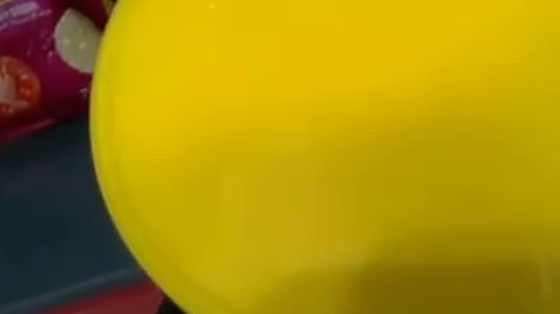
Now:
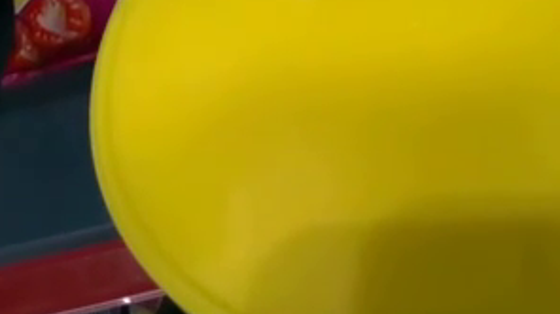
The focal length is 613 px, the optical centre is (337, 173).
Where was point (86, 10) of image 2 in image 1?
[35, 80]
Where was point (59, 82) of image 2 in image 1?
[12, 151]
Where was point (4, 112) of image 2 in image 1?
out of view
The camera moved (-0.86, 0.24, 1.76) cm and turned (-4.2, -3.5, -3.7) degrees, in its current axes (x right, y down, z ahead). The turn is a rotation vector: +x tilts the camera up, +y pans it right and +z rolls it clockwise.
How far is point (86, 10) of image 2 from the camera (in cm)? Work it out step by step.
Same point in image 1: (35, 80)
Lens distortion: small
Without the rotation = (35, 80) rotated by (4.2, 3.5, 3.7) degrees = (84, 19)
Disparity in y = 19 - 10 = 9 px, too small to triangulate
Estimated depth ≈ 42.7 cm
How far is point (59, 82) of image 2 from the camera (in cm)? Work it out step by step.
Same point in image 1: (12, 151)
Lens distortion: small
Without the rotation = (12, 151) rotated by (4.2, 3.5, 3.7) degrees = (60, 88)
Disparity in y = 88 - 82 = 6 px, too small to triangulate
Estimated depth ≈ 45.2 cm
